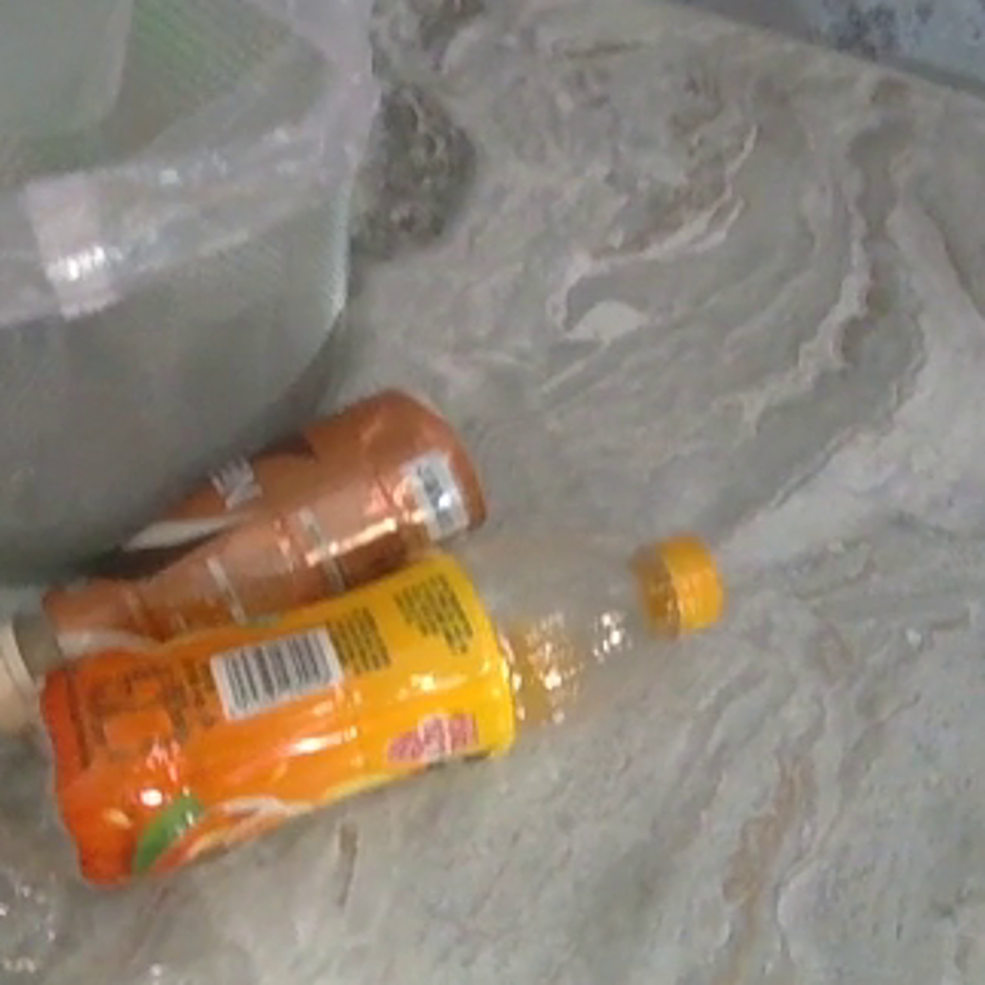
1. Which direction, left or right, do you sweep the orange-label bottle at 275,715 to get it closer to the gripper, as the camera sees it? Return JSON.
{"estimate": "right"}
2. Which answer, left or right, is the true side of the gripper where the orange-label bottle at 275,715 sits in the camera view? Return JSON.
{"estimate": "left"}
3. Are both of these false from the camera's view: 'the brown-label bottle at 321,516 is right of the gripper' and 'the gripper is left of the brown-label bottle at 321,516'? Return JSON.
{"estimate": "yes"}
